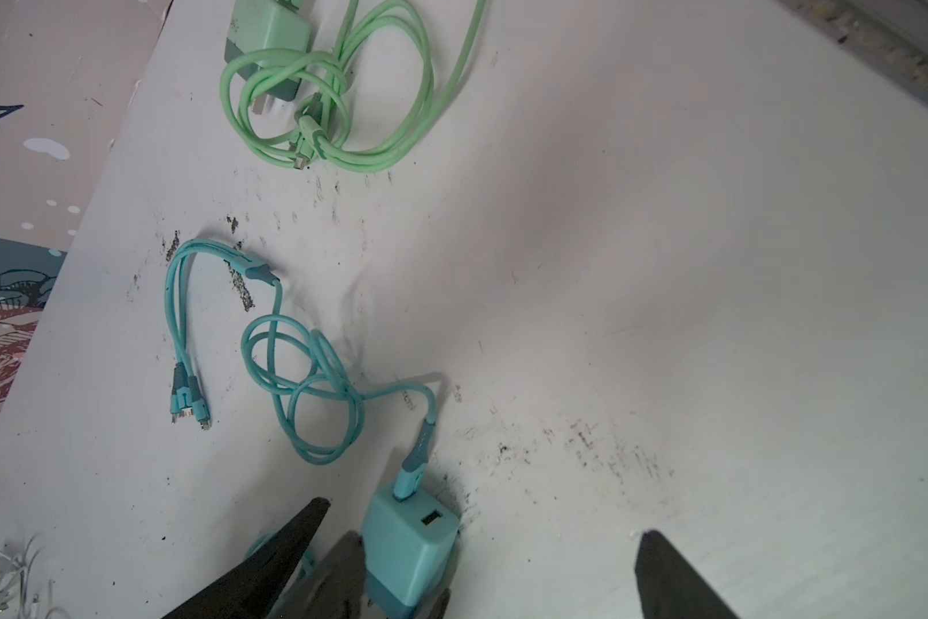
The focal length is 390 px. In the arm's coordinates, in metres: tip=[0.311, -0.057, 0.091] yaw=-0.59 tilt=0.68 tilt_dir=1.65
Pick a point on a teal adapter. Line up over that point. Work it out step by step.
Teal adapter: pixel (408, 532)
Going straight down, the gripper lands at: (583, 463)
Offset right in the picture ≈ -0.073 m
Offset up in the picture ≈ -0.030 m
Picture right, in the arm's axes = (cos(yaw), sin(yaw)) = (cos(-0.59), sin(-0.59)) = (0.831, -0.556)
Picture up, in the arm's axes = (-sin(yaw), cos(yaw)) = (0.556, 0.831)
Move = offset right * picture right + offset up * picture up = -0.073 * (0.831, -0.556) + (-0.030) * (0.556, 0.831) = (-0.077, 0.016) m
Goal = tip + move = (0.311, -0.057) + (-0.077, 0.016) = (0.234, -0.041) m
Length of the move = sqrt((-0.077)^2 + 0.016^2) = 0.079 m
Lined up to begin with (within 0.02 m)? 0.079 >= 0.02, so no
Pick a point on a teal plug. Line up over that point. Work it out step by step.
Teal plug: pixel (266, 23)
Going straight down, the gripper lands at: (583, 463)
Offset right in the picture ≈ -0.165 m
Offset up in the picture ≈ 0.217 m
Picture right, in the arm's axes = (cos(yaw), sin(yaw)) = (cos(-0.59), sin(-0.59)) = (0.831, -0.556)
Picture up, in the arm's axes = (-sin(yaw), cos(yaw)) = (0.556, 0.831)
Move = offset right * picture right + offset up * picture up = -0.165 * (0.831, -0.556) + 0.217 * (0.556, 0.831) = (-0.016, 0.272) m
Goal = tip + move = (0.311, -0.057) + (-0.016, 0.272) = (0.295, 0.215) m
Length of the move = sqrt((-0.016)^2 + 0.272^2) = 0.272 m
Lined up to begin with (within 0.02 m)? 0.272 >= 0.02, so no
